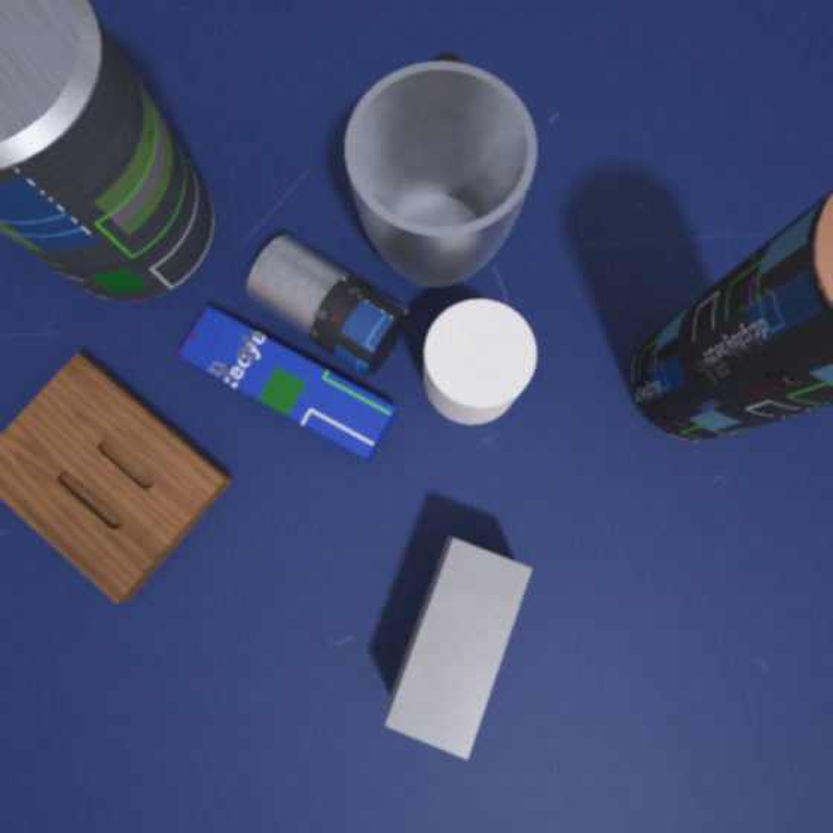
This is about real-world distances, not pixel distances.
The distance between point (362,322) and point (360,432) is 4.5 centimetres.
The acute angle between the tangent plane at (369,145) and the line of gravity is 2°.
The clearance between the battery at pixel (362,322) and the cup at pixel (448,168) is 1.1 centimetres.
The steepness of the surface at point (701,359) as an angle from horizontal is 90°.
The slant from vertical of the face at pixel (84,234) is 0°.
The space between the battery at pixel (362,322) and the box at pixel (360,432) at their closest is 0.5 centimetres.
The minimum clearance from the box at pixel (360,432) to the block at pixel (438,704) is 4.6 centimetres.
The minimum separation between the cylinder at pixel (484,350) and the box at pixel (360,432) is 1.5 centimetres.
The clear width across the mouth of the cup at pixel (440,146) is 6.0 centimetres.
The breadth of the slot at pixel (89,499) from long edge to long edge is 0.6 centimetres.
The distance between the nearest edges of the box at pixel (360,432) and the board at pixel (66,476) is 2.6 centimetres.
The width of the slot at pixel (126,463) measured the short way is 0.7 centimetres.
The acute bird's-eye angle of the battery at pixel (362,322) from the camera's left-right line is 34°.
